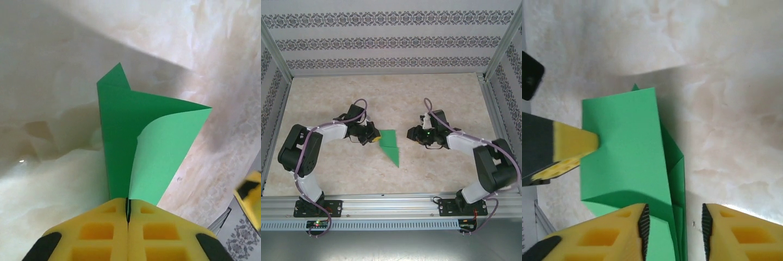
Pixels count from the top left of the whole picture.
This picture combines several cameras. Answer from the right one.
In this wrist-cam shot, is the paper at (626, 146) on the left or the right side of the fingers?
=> left
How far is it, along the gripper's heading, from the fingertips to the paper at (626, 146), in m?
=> 0.092 m
